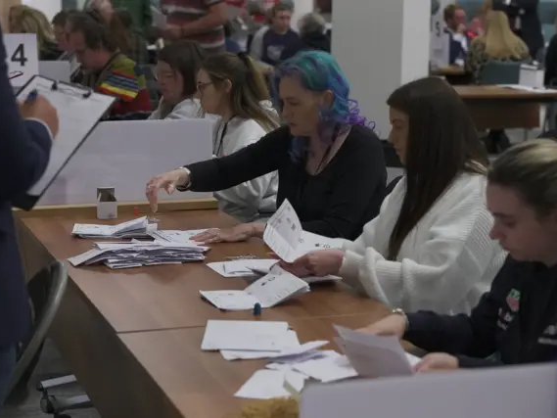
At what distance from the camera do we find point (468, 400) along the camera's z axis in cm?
147

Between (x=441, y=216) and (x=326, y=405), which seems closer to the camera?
(x=326, y=405)

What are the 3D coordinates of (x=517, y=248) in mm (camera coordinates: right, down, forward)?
(467, 77, 3034)

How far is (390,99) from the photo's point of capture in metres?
4.32

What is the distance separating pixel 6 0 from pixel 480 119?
4438 millimetres

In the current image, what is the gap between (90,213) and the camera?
19.1 ft

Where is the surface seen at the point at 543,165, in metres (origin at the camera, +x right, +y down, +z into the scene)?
(0.52, -0.08, 3.02)

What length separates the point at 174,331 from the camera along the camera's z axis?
11.7 ft

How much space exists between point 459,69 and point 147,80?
6588 mm

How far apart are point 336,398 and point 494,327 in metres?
2.08

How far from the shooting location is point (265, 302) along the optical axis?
392 centimetres

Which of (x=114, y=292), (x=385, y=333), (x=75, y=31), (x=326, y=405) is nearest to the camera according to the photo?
(x=326, y=405)

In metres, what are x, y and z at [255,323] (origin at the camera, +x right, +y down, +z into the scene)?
(-0.05, 0.26, 3.58)

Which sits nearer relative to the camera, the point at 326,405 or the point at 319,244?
the point at 326,405

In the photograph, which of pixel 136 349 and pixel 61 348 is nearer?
pixel 136 349

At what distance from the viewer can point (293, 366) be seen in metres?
3.14

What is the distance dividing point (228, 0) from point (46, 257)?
4.44m

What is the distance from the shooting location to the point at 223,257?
4756 millimetres

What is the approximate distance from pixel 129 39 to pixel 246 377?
23.8 ft

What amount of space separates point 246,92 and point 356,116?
4.30 ft

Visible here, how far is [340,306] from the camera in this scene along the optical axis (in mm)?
3924

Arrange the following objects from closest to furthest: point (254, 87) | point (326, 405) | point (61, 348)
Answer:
point (326, 405) < point (61, 348) < point (254, 87)

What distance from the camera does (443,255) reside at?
402cm
